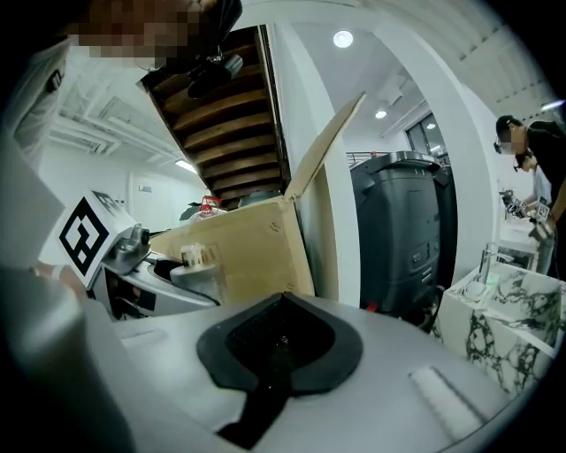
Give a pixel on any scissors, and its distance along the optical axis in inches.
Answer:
Not in the image
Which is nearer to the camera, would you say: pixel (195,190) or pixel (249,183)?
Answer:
pixel (249,183)
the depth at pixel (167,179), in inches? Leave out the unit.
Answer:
91.4
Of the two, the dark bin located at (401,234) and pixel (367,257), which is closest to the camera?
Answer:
dark bin located at (401,234)
